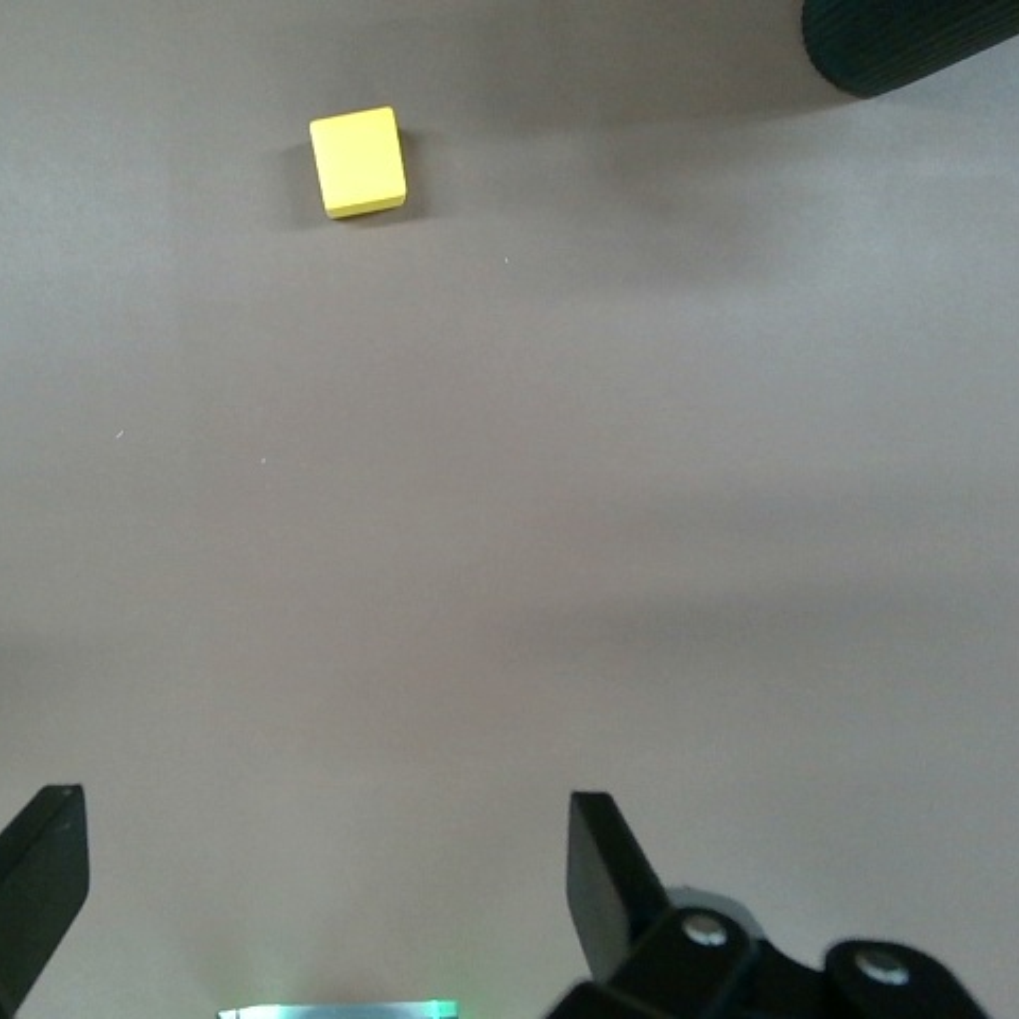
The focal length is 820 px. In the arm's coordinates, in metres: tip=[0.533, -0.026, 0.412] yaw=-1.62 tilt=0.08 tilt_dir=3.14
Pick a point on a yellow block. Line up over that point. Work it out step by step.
Yellow block: pixel (357, 153)
Where the gripper would land: (365, 482)
Offset right in the picture ≈ 0.000 m
Offset up in the picture ≈ 0.203 m
Picture right, in the arm's axes = (cos(yaw), sin(yaw)) = (cos(-1.62), sin(-1.62)) = (-0.049, -0.999)
Picture up, in the arm's axes = (-sin(yaw), cos(yaw)) = (0.999, -0.049)
Move = offset right · picture right + offset up · picture up = 0.000 · (-0.049, -0.999) + 0.203 · (0.999, -0.049) = (0.203, -0.010) m
Goal = tip + move = (0.533, -0.026) + (0.203, -0.010) = (0.736, -0.036) m
Distance to move = √(0.203² + (-0.010)²) = 0.203 m
Lined up before the move (within 0.02 m)? 0.203 ≥ 0.02, so no
